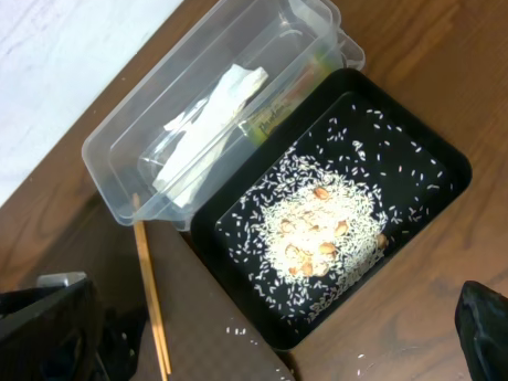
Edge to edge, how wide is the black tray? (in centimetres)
19.0 cm
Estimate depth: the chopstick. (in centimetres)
47.2 cm
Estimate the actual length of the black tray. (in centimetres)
28.7 cm
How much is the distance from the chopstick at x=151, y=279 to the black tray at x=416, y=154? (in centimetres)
36.5 cm
